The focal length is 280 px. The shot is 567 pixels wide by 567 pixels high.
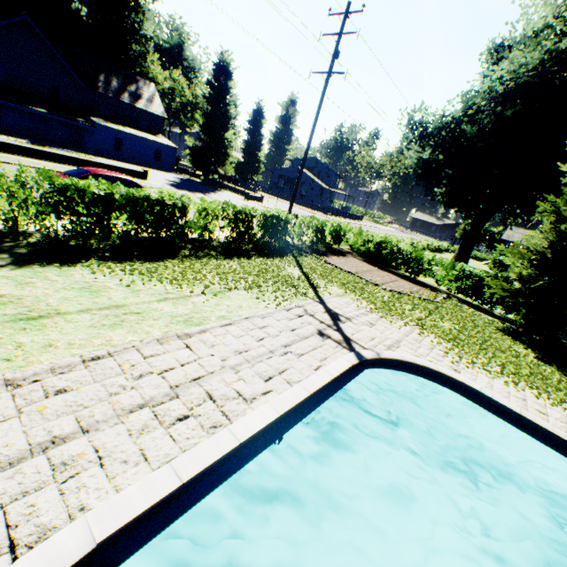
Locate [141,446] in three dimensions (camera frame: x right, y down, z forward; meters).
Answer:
(-1.68, 1.93, 3.35)

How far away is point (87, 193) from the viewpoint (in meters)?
7.63

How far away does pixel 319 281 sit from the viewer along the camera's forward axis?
11547mm

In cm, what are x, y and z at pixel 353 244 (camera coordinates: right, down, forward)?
(493, -273, 2011)

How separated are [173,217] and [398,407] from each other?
9.37m

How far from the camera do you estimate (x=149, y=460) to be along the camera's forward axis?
3.23 metres

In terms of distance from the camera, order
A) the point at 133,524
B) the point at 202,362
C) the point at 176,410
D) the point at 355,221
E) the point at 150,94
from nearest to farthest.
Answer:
the point at 133,524, the point at 176,410, the point at 202,362, the point at 150,94, the point at 355,221

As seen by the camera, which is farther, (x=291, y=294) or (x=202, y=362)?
(x=291, y=294)

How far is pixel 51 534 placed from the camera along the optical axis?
2.44 m

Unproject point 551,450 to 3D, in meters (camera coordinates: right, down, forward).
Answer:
(5.82, 3.63, 6.16)

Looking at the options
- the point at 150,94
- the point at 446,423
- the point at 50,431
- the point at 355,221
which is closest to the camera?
the point at 50,431

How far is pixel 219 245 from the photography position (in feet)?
40.3

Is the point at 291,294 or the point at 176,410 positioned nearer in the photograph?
the point at 176,410

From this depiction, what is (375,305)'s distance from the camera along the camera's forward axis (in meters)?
10.7

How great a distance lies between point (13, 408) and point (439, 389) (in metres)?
8.36

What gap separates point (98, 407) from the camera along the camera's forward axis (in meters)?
3.66

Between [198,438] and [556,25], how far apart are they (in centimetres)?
3336

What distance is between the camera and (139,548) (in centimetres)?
307

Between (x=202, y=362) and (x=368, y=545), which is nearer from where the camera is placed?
(x=202, y=362)

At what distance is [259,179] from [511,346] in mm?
55202

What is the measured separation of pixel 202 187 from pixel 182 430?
110 feet

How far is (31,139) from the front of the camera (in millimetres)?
29344

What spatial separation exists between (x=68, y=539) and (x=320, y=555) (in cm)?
495
